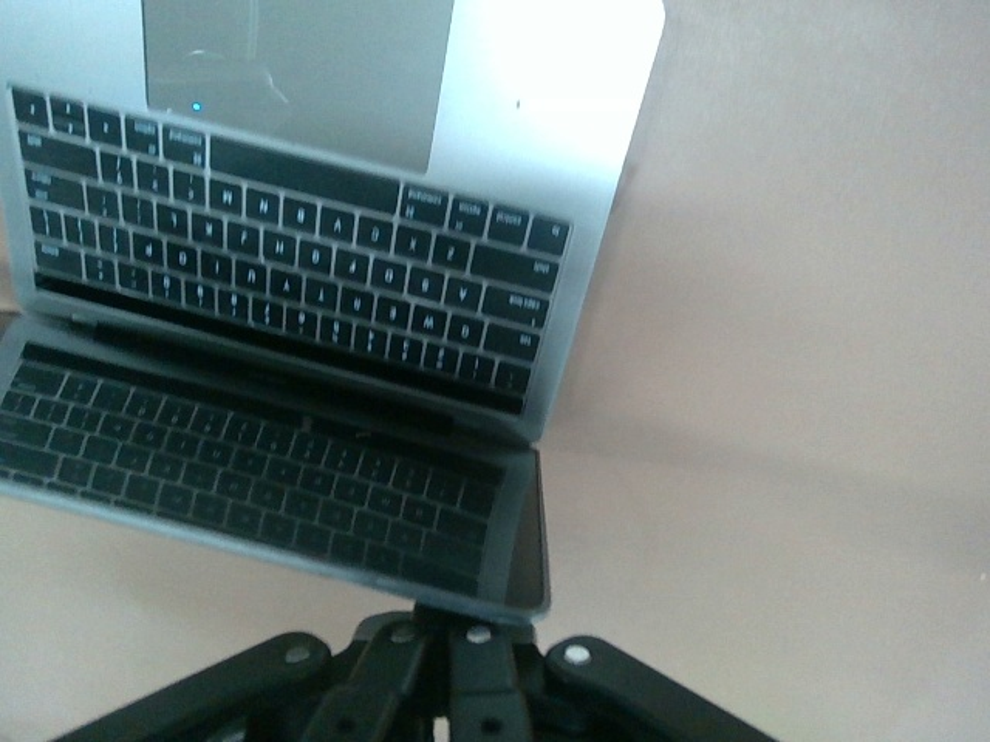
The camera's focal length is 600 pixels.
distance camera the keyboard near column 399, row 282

292 mm

